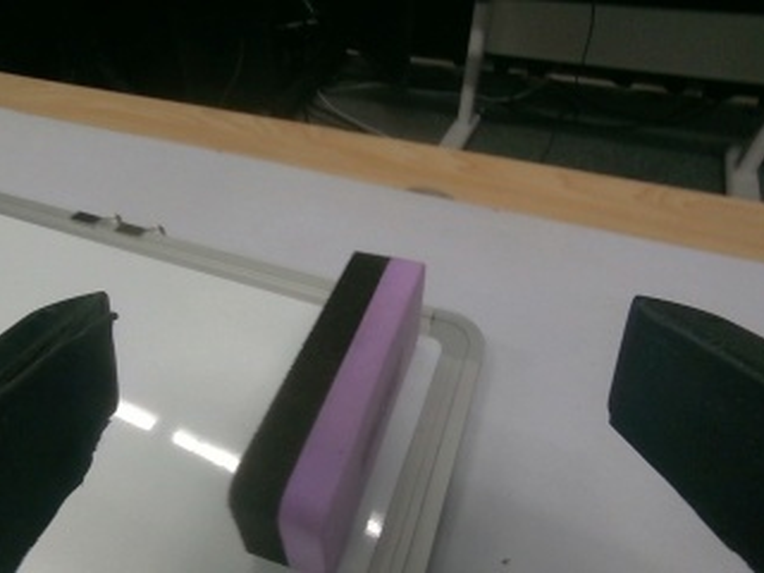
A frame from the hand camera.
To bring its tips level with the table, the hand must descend 4 inches.
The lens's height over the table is 7 inches.
